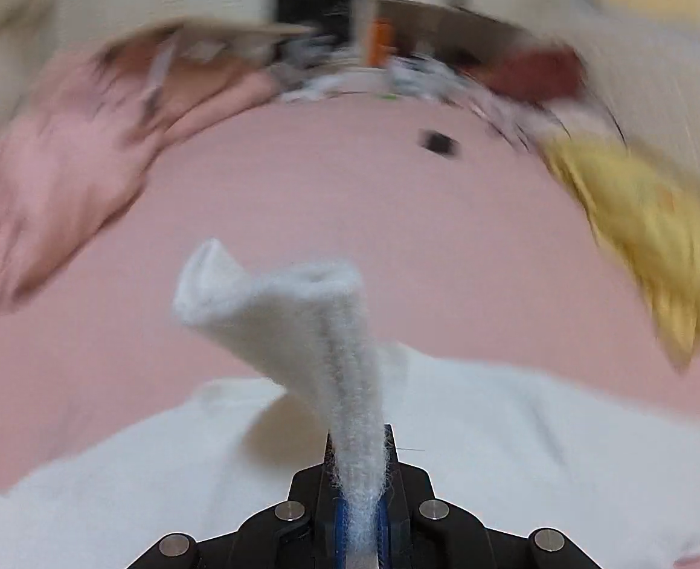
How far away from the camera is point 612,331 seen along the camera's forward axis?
0.362 metres

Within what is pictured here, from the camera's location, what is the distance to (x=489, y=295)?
1.282ft

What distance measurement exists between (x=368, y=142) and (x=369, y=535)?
76.9 centimetres

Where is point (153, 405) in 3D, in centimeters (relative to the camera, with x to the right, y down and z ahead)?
(-16.2, 9.3, 26.3)

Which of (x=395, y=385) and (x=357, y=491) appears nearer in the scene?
(x=357, y=491)

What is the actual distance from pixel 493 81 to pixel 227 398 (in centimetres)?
124.8

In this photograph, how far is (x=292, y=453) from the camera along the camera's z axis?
23.7cm

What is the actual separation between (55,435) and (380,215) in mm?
458

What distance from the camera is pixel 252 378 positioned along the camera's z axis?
0.952ft

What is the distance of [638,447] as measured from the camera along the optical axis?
0.762 ft

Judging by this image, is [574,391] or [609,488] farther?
[574,391]

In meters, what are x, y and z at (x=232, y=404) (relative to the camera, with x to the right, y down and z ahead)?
(-0.090, 0.089, 0.263)

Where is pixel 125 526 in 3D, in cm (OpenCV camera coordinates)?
(-15.2, 15.3, 17.5)

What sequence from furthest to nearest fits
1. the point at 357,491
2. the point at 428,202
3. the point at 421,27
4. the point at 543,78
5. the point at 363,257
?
the point at 421,27, the point at 543,78, the point at 428,202, the point at 363,257, the point at 357,491

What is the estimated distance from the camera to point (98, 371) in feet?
0.927

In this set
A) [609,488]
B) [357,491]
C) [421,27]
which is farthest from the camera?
[421,27]

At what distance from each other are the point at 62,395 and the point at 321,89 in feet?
3.816

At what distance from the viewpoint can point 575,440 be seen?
24.1cm

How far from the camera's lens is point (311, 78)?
1.163 meters

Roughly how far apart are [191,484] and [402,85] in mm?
1379

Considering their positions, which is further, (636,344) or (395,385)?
(636,344)

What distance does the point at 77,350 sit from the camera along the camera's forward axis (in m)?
0.298

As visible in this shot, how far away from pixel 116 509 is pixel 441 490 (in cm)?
22.7
